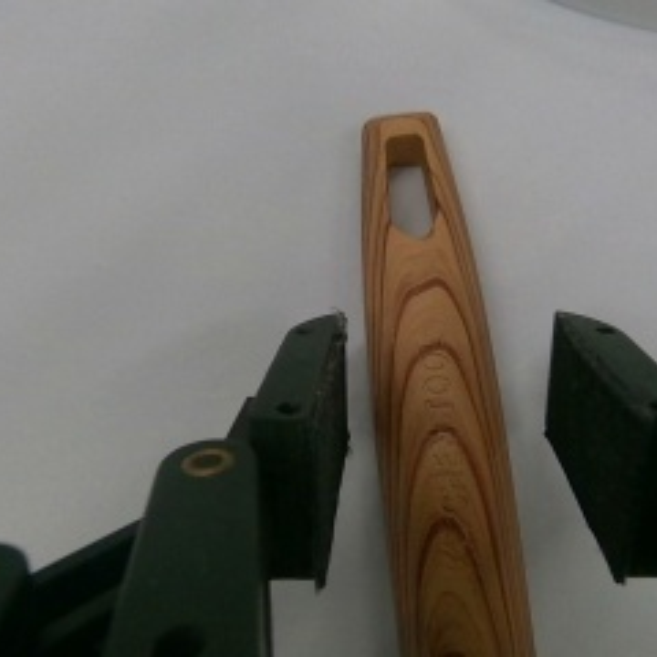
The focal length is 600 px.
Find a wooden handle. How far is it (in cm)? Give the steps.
Pixel: (439, 411)
Edges: (374, 396), (496, 381)
Size in the image = √((496 − 374)² + (396 − 381)²) = 123 px
Real size ≈ 2.1 cm
Distance = focal length × real size / size in the image = 600 × 2.1 / 123 = 10.2 cm
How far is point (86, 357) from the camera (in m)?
0.12
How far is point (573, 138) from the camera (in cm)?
12.9
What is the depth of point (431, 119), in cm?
12.6
